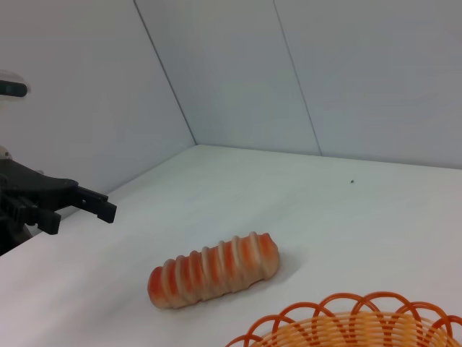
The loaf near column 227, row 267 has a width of 5 cm.
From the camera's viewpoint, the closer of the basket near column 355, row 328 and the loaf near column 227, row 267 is the basket.
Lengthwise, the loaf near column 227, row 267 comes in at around 14 cm.
